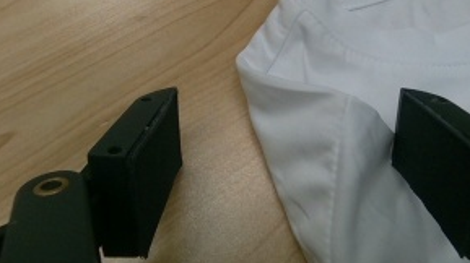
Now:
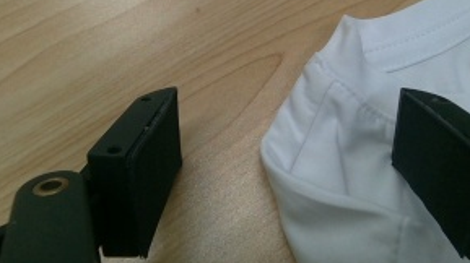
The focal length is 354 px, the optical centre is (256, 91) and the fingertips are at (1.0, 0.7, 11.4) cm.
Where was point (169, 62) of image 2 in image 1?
out of view
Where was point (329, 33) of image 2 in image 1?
out of view
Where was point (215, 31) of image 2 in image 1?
out of view
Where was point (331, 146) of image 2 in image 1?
[299, 65]
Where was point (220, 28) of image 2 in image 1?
out of view
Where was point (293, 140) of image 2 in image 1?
[265, 57]
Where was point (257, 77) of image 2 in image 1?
[234, 8]
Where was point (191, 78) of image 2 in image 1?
[175, 8]
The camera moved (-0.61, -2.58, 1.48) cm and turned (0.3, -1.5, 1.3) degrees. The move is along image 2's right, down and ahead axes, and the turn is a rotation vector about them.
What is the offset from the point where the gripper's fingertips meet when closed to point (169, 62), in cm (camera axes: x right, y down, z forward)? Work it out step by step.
Match in image 1: out of view, so can't triangulate
Depth ≈ 12.4 cm
Right of the camera = (x - centre x) × depth / focal length = (169 - 256) × 12.4 / 354 = -3.0 cm
Down from the camera = (y - centre y) × depth / focal length = (62 - 91) × 12.4 / 354 = -1.0 cm
From the fingertips = (right, down, depth) - fingertips = (-3.0, -1.0, 12.4) - (1.0, 0.7, 11.4) = (-4.0, -1.7, 1.0) cm
Between the fingers? no
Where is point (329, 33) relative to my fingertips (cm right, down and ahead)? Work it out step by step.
Match in image 1: out of view, so can't triangulate
Depth ≈ 13.1 cm
Right of the camera = (x - centre x) × depth / focal length = (329 - 256) × 13.1 / 354 = 2.7 cm
Down from the camera = (y - centre y) × depth / focal length = (33 - 91) × 13.1 / 354 = -2.1 cm
From the fingertips = (right, down, depth) - fingertips = (2.7, -2.1, 13.1) - (1.0, 0.7, 11.4) = (1.7, -2.8, 1.7) cm
Between the fingers? no
